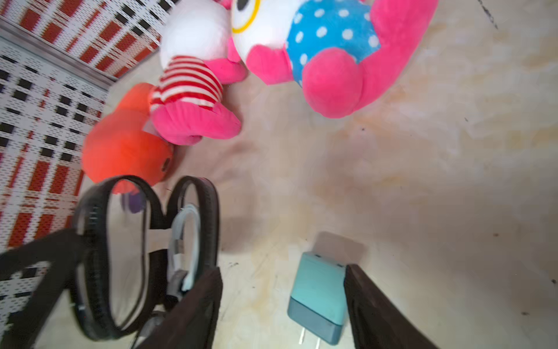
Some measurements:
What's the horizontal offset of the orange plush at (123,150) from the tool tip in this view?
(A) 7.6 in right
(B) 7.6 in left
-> (B) 7.6 in left
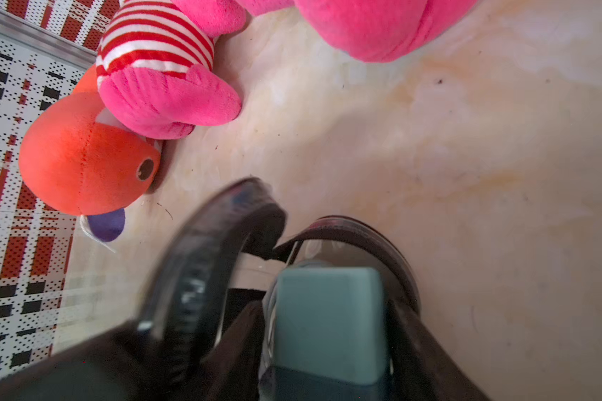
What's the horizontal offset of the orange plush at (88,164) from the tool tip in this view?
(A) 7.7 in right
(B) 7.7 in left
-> (B) 7.7 in left
